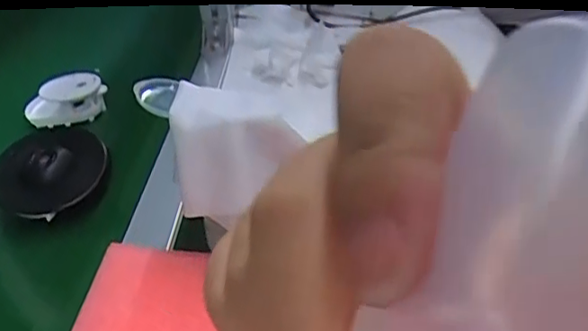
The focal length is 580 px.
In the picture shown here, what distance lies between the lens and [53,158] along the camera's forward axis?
49.5 cm

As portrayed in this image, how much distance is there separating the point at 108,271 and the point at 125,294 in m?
0.021

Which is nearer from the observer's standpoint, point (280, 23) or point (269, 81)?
point (269, 81)

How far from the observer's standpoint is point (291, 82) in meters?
0.643

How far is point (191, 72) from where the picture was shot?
822mm

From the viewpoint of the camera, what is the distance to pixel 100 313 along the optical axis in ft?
1.220

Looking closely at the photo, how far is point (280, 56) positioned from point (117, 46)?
35.1cm

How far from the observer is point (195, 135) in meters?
0.366

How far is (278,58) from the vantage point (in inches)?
25.80

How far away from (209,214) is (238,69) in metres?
0.372

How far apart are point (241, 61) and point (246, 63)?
18mm

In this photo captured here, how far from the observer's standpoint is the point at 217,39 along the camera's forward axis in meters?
0.774

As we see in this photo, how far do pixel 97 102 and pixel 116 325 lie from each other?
33.4 cm

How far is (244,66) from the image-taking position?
716mm

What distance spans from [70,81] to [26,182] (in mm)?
172

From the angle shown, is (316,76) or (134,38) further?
(134,38)

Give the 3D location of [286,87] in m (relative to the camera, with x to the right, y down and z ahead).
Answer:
(-0.009, -0.088, 0.657)

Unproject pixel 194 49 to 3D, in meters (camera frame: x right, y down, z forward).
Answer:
(-0.136, -0.159, 0.795)

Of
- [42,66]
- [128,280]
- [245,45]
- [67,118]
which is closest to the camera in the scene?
[128,280]

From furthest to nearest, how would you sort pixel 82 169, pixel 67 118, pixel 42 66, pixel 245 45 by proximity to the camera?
pixel 42 66 → pixel 245 45 → pixel 67 118 → pixel 82 169

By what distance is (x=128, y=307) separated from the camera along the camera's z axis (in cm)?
38.2

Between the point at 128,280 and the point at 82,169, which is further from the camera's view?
the point at 82,169

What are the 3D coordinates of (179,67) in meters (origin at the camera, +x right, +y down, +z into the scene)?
(-0.164, -0.139, 0.833)
